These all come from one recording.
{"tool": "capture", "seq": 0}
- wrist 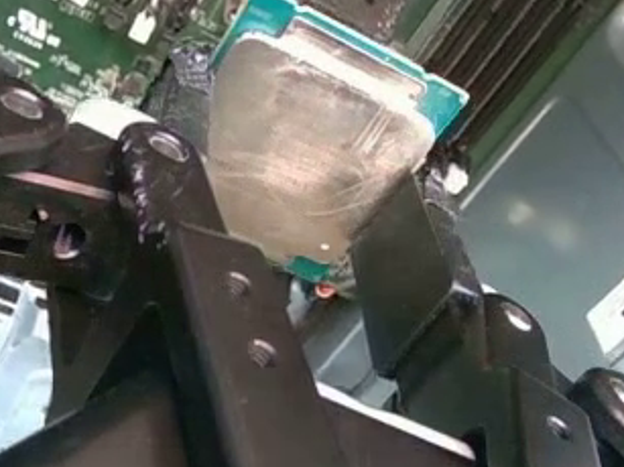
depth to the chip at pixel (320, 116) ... 14.2 centimeters
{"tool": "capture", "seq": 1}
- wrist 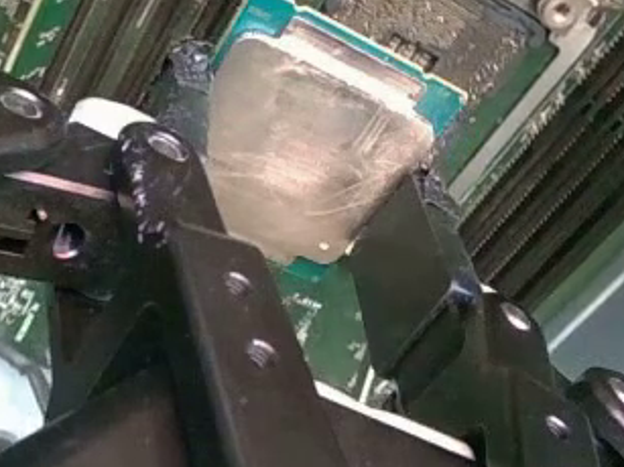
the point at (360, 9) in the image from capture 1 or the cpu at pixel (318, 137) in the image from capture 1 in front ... The cpu at pixel (318, 137) in the image from capture 1
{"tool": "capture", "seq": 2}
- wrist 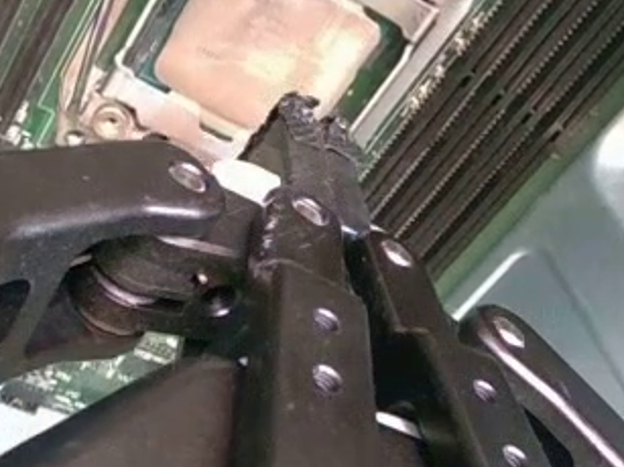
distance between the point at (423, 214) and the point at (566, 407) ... 11.9 centimeters
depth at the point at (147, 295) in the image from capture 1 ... 8.9 centimeters
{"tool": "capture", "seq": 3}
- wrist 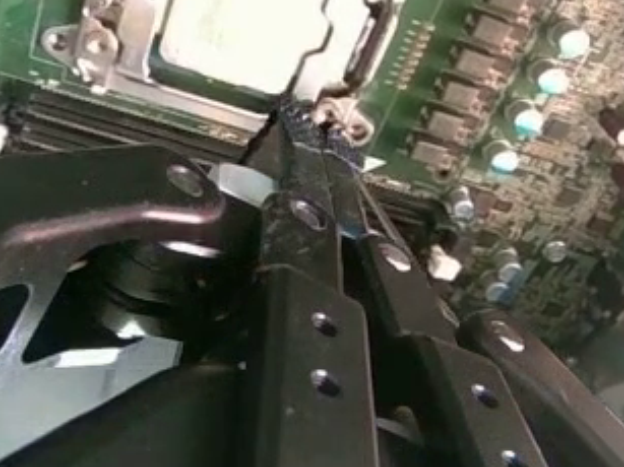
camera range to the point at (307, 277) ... 10.0 centimeters
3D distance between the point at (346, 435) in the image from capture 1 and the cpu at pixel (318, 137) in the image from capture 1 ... 7.1 centimeters
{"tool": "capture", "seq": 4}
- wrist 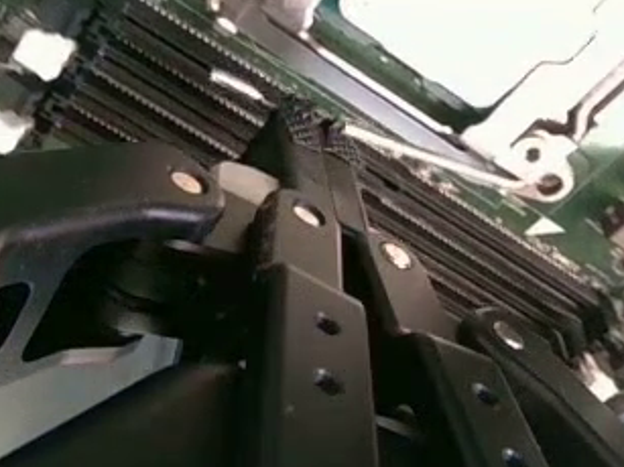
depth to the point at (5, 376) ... 9.3 centimeters
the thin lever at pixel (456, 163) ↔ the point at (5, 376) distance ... 11.3 centimeters
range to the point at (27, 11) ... 15.7 centimeters
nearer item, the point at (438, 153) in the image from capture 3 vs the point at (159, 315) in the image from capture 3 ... The point at (159, 315) in the image from capture 3
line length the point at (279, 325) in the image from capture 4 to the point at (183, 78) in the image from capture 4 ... 9.1 centimeters
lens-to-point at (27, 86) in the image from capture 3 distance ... 23.2 centimeters
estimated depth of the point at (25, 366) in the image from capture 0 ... 28.2 centimeters
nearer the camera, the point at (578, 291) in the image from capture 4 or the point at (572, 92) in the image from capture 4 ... The point at (572, 92) in the image from capture 4
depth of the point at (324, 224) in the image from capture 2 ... 12.2 centimeters
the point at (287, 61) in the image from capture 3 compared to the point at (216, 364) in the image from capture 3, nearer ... The point at (216, 364) in the image from capture 3
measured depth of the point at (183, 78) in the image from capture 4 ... 16.5 centimeters
